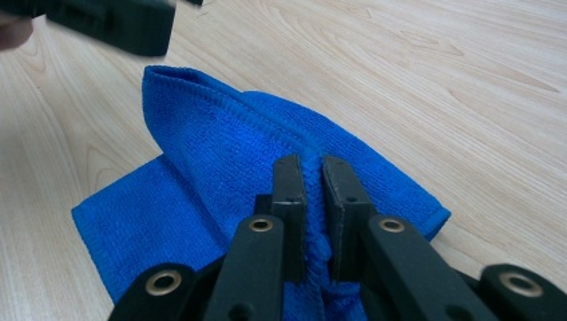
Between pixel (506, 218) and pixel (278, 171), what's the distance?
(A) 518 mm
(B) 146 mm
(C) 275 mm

(B) 146 mm

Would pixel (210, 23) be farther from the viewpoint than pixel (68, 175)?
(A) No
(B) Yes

(B) Yes

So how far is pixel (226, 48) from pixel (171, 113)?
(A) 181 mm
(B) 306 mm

(A) 181 mm

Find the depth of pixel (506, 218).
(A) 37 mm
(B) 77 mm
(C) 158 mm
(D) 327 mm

(C) 158 mm

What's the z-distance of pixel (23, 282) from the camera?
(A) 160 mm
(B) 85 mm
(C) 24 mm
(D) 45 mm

(A) 160 mm

